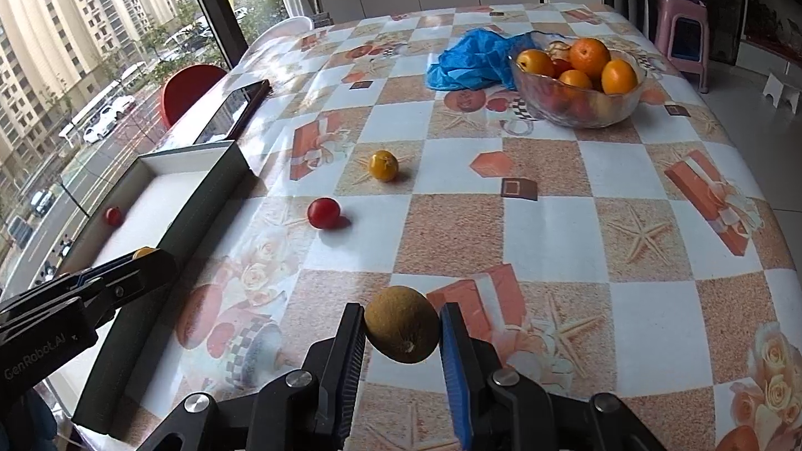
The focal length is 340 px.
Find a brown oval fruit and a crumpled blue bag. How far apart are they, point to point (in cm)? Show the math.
Brown oval fruit: pixel (402, 330), depth ~ 10.5 cm
Crumpled blue bag: pixel (473, 60), depth ~ 31.4 cm
Difference across the image ~ 21.6 cm
Depth difference = 31.4 - 10.5 = 20.9 cm
Straight-line distance = sqrt(difference across the image**2 + depth difference**2) = sqrt(21.6**2 + 20.9**2) = 30.1 cm
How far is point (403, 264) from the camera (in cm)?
20.7
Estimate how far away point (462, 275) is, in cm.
19.3
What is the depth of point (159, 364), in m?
0.190
